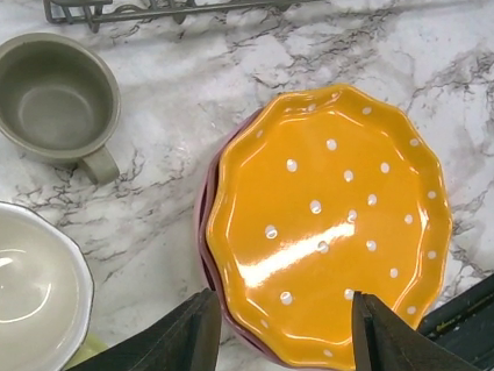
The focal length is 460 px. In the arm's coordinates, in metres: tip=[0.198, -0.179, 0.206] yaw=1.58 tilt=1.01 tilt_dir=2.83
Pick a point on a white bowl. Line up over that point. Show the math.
White bowl: at (12, 282)
Going straight down, the gripper lands at: (170, 288)
Error right in the image ≈ -0.096 m
Error up in the image ≈ 0.005 m
Image right, in the arm's axes = (cos(yaw), sin(yaw)) = (cos(1.58), sin(1.58)) = (-0.009, 1.000)
Image up, in the arm's axes = (-sin(yaw), cos(yaw)) = (-1.000, -0.009)
Move = error right × image right + error up × image up = -0.096 × (-0.009, 1.000) + 0.005 × (-1.000, -0.009) = (-0.004, -0.096) m
New position = tip + move = (0.198, -0.179) + (-0.004, -0.096) = (0.194, -0.275) m
Length of the move = √((-0.004)² + (-0.096)²) = 0.096 m
Lined up before moving (within 0.02 m)? 0.096 ≥ 0.02, so no
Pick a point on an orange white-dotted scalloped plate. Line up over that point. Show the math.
Orange white-dotted scalloped plate: at (329, 211)
Going straight down, the gripper lands at: (170, 288)
Error right in the image ≈ 0.101 m
Error up in the image ≈ 0.055 m
Image right, in the arm's axes = (cos(yaw), sin(yaw)) = (cos(1.58), sin(1.58)) = (-0.009, 1.000)
Image up, in the arm's axes = (-sin(yaw), cos(yaw)) = (-1.000, -0.009)
Move = error right × image right + error up × image up = 0.101 × (-0.009, 1.000) + 0.055 × (-1.000, -0.009) = (-0.056, 0.101) m
New position = tip + move = (0.198, -0.179) + (-0.056, 0.101) = (0.142, -0.078) m
Length of the move = √((-0.056)² + 0.101²) = 0.115 m
Lined up before moving (within 0.02 m)? 0.115 ≥ 0.02, so no
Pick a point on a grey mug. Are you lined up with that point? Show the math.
Grey mug: at (50, 92)
Going straight down, the gripper lands at: (170, 288)
Error right in the image ≈ -0.079 m
Error up in the image ≈ 0.122 m
Image right, in the arm's axes = (cos(yaw), sin(yaw)) = (cos(1.58), sin(1.58)) = (-0.009, 1.000)
Image up, in the arm's axes = (-sin(yaw), cos(yaw)) = (-1.000, -0.009)
Move = error right × image right + error up × image up = -0.079 × (-0.009, 1.000) + 0.122 × (-1.000, -0.009) = (-0.121, -0.080) m
New position = tip + move = (0.198, -0.179) + (-0.121, -0.080) = (0.077, -0.259) m
Length of the move = √((-0.121)² + (-0.080)²) = 0.145 m
Lined up (within 0.02 m)? 0.145 ≥ 0.02, so no
